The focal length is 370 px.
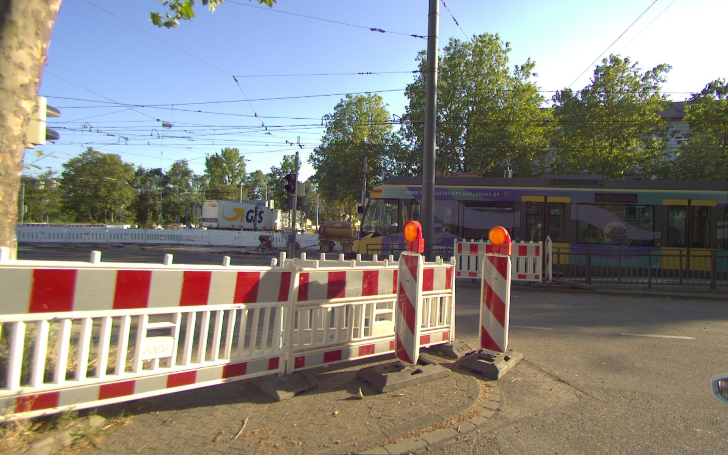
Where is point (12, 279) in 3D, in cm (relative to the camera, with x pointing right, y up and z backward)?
(-192, -26, -203)

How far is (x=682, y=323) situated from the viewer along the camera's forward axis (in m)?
6.28

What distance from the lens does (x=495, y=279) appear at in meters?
4.12

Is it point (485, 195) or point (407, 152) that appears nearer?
point (485, 195)

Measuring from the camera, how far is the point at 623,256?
11729mm

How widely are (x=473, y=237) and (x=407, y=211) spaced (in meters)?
2.34

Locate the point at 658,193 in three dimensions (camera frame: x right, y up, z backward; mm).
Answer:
(9206, 1127, -11771)

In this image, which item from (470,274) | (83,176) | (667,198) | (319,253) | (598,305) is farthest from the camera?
(83,176)

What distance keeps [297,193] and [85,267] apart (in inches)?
292

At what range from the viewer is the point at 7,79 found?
9.12 feet

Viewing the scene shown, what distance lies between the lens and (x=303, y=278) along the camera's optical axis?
3.41 m

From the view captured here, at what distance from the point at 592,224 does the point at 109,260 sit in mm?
16963

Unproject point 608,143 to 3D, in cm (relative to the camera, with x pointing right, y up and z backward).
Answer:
(2006, 688, -3096)

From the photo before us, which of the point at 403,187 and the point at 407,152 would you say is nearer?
the point at 403,187

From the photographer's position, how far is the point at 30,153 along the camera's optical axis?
255cm

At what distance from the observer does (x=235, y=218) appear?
4267 cm

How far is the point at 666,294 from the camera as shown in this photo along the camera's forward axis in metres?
8.79

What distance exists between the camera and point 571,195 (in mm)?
12078

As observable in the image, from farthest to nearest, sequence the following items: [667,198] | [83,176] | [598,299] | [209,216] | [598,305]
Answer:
[83,176] > [209,216] > [667,198] > [598,299] > [598,305]

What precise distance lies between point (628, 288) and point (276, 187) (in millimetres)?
31178

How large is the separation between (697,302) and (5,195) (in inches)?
444

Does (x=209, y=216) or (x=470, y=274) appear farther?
(x=209, y=216)

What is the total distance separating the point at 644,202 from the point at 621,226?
39.8 inches
